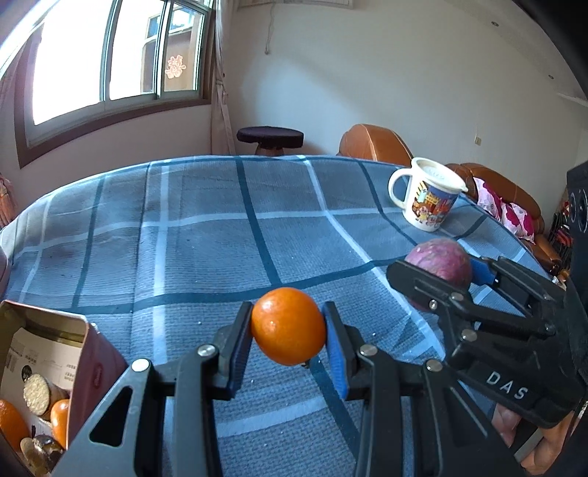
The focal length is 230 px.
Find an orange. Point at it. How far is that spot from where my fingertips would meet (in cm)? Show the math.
Where the fingertips would meet: at (286, 309), depth ~ 13.1 cm
Orange: at (289, 328), depth ~ 9.4 cm
Ahead = object depth - fingertip depth = 9.4 - 13.1 = -3.7 cm
Right of the fingertips ~ 0.1 cm
Down from the fingertips ~ -0.1 cm
Total distance = sqrt(ahead**2 + right**2 + down**2) = sqrt((-3.7)**2 + 0.1**2 + (-0.1)**2) = 3.7 cm
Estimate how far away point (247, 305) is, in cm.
11.0
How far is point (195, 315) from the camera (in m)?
0.157
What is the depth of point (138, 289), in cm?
16.5
